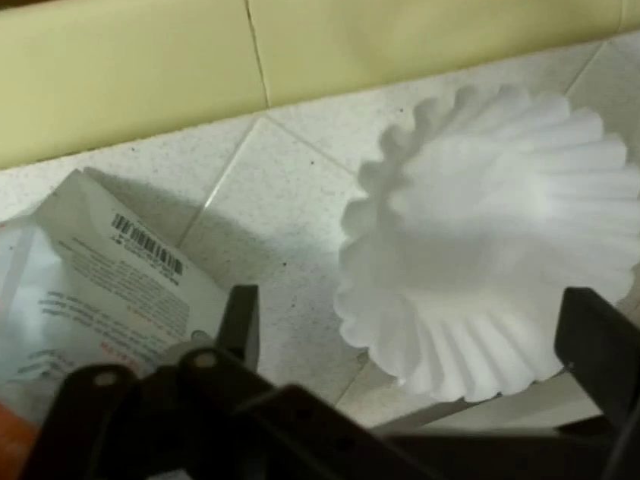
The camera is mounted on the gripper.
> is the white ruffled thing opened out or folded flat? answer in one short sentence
it's opened out into a bowl shape.
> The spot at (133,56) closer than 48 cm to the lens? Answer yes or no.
Yes
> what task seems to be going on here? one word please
grasping
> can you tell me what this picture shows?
a black gripper is over a speckled, tiled counter with a white fluted paper filter on the right and a printed bag on the left, in front of a yellow tiled wall.
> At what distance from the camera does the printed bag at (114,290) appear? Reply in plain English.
17 cm.
